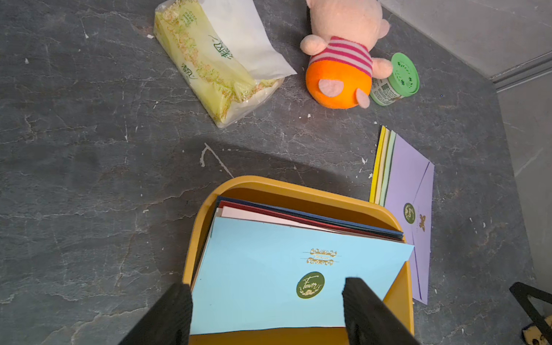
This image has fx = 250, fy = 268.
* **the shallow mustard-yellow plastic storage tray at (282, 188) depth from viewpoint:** 23 centimetres.
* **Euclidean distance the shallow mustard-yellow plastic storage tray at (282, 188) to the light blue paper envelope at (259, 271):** 7 centimetres.
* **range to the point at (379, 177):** 39 centimetres.
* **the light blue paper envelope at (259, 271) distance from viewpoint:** 22 centimetres.
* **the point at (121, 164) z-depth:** 23 centimetres.
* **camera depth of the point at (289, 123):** 33 centimetres.
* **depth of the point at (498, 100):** 69 centimetres.
